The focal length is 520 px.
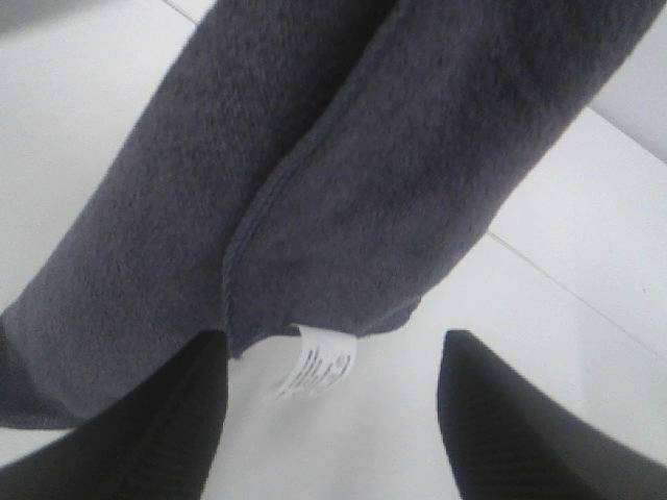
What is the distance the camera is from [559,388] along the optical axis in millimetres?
369

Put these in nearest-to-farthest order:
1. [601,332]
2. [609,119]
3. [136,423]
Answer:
[136,423] → [601,332] → [609,119]

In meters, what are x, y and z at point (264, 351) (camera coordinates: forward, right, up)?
(0.264, -0.035, -0.060)

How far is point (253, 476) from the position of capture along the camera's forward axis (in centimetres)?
22.3

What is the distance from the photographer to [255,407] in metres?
0.243

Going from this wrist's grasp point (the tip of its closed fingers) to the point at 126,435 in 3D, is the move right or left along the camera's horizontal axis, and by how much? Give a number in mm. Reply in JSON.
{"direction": "left", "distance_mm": 30}

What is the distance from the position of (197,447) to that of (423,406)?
0.218 metres

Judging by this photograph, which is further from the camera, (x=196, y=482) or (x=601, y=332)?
(x=601, y=332)

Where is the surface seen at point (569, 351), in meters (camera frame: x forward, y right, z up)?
(0.404, 0.181, -0.092)

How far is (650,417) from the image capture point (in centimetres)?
40.5

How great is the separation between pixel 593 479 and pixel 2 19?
0.382 metres

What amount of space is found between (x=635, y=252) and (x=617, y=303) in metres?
0.128

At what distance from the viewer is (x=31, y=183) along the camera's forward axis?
25.9cm

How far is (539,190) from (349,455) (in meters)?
0.407

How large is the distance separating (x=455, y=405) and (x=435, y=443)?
0.192 meters

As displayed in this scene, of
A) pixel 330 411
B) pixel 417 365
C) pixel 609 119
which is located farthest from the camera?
pixel 609 119

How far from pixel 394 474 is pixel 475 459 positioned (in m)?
0.176

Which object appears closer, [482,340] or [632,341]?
[482,340]

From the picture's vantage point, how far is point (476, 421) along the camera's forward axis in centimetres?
9.9

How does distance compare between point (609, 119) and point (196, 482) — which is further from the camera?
point (609, 119)

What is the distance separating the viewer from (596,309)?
467 mm

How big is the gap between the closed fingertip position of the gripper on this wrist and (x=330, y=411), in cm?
15.4

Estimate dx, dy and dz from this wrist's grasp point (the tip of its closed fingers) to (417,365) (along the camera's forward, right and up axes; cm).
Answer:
(19.3, 5.0, -4.8)

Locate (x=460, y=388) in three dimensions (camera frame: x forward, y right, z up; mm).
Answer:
(108, 26, -32)

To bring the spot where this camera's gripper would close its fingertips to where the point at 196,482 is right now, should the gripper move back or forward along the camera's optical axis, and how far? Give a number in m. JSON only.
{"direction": "back", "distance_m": 0.021}

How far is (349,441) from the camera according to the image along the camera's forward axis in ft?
0.845

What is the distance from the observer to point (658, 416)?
410 mm
